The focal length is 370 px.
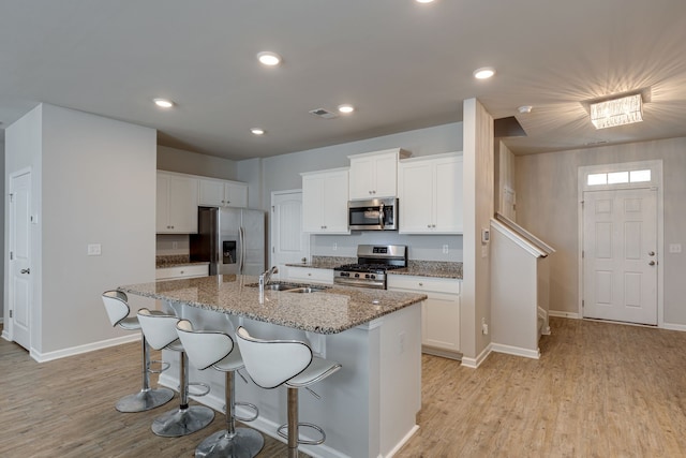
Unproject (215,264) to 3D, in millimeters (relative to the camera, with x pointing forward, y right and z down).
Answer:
(5500, -1887, 526)

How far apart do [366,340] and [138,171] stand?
3.80 metres

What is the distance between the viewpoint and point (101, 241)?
4152 millimetres

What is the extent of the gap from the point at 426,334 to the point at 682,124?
3965 millimetres

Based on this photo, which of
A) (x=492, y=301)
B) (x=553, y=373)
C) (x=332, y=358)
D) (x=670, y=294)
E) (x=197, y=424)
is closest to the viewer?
(x=332, y=358)

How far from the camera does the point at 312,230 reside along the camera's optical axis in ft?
17.8

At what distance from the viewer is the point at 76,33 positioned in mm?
2455

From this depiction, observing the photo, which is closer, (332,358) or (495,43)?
(332,358)

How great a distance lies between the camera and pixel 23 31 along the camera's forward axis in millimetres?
2438

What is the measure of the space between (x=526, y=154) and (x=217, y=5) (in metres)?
5.41

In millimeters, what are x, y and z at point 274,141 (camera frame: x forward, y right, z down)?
(5316, -978, -1262)

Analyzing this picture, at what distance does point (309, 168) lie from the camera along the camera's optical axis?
5.93 meters

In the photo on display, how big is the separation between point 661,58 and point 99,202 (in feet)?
17.6

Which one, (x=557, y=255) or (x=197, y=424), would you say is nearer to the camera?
(x=197, y=424)

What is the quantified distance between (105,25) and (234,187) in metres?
4.04

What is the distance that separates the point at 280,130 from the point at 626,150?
4.93 metres

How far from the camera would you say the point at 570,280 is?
5773 mm

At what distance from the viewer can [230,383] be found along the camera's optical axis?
88.1 inches

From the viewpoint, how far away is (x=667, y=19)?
224 centimetres

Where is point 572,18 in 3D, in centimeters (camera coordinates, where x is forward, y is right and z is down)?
(224, 139, -127)

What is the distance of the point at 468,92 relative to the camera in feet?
11.2

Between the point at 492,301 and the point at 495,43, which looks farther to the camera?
the point at 492,301

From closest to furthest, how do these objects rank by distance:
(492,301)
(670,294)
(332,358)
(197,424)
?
(332,358)
(197,424)
(492,301)
(670,294)
